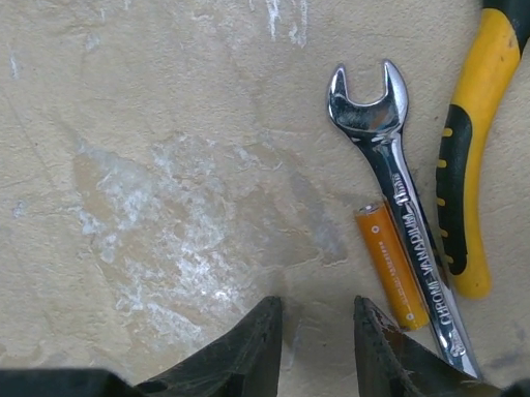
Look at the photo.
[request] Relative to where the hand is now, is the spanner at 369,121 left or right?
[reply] Right
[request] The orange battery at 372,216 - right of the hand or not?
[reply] Yes
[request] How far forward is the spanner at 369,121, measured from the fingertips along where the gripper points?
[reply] 31 millimeters
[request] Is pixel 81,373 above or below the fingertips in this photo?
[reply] Below
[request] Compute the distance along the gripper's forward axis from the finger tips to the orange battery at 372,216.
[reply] 14 millimeters
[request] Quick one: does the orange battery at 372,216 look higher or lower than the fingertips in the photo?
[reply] Higher
